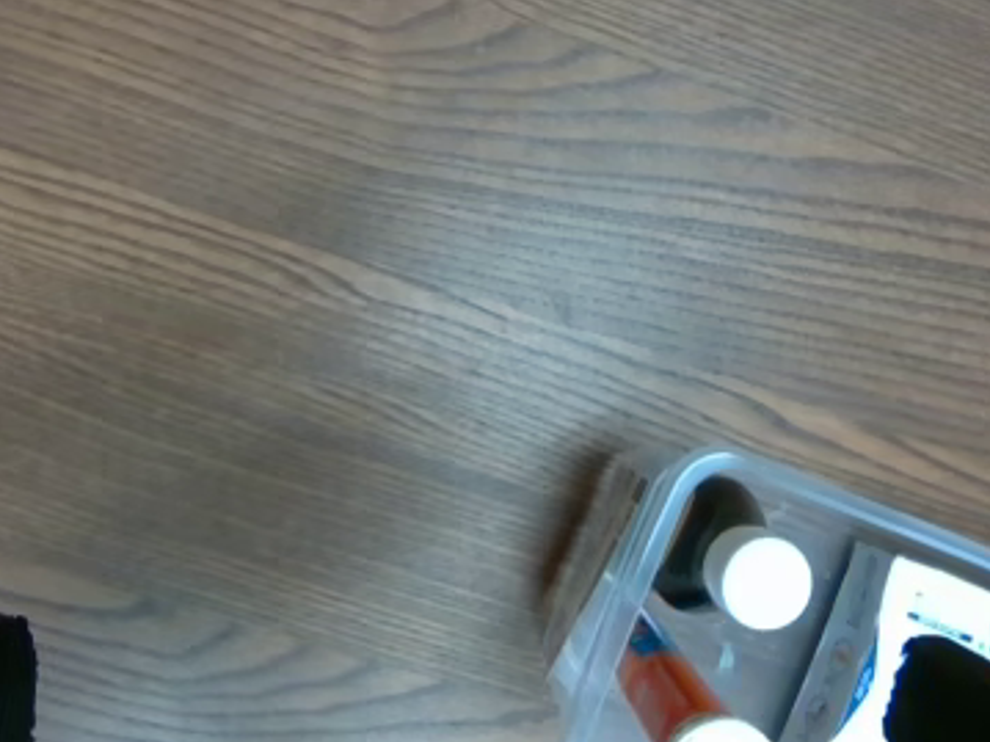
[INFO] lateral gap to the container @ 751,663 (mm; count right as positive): 131
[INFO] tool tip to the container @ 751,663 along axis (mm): 228
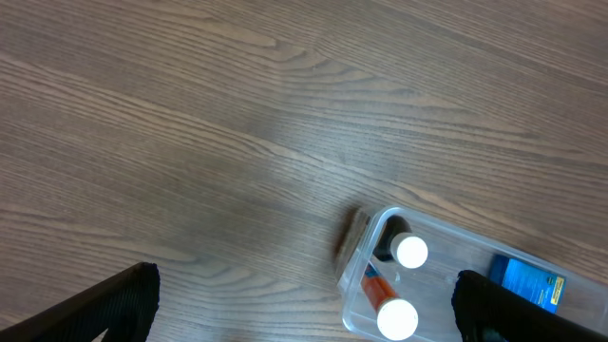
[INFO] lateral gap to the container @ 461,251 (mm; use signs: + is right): 207
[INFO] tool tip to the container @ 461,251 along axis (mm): 250
